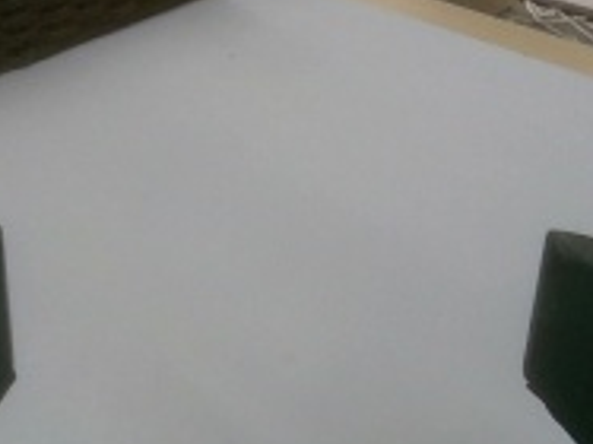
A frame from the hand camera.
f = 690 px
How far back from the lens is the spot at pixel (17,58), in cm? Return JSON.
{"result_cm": 41.3}
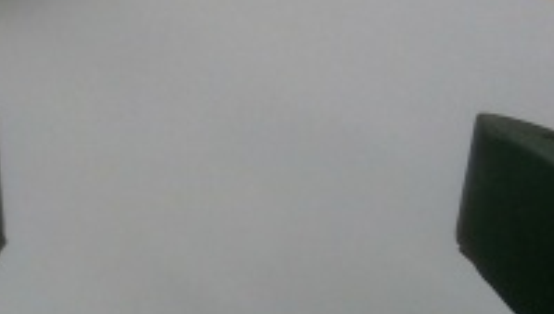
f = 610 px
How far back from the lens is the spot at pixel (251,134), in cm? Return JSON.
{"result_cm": 30.5}
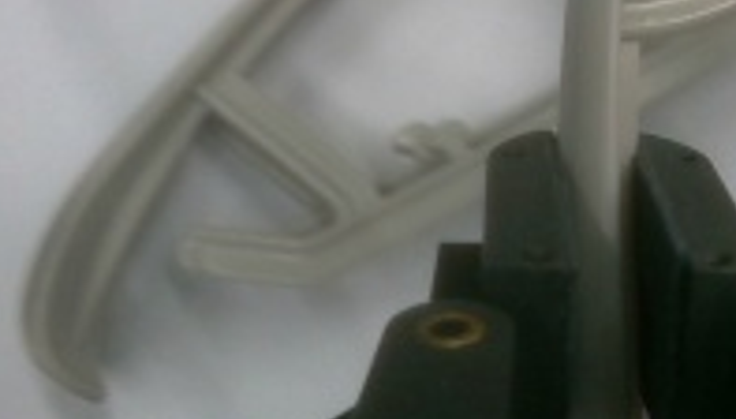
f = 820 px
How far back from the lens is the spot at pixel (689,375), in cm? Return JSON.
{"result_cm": 7.5}
